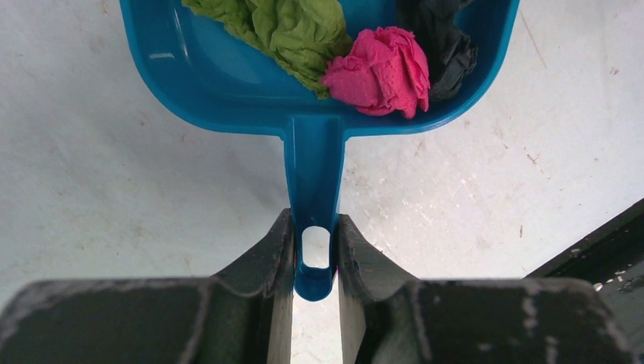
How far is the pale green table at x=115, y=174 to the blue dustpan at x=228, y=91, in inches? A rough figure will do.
3 in.
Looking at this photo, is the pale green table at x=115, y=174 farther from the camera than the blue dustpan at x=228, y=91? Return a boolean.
True
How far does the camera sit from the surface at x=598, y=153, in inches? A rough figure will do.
7 in.
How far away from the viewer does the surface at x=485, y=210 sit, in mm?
175 mm.
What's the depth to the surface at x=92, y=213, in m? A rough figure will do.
0.16 m.
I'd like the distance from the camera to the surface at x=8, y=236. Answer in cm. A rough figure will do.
16 cm.
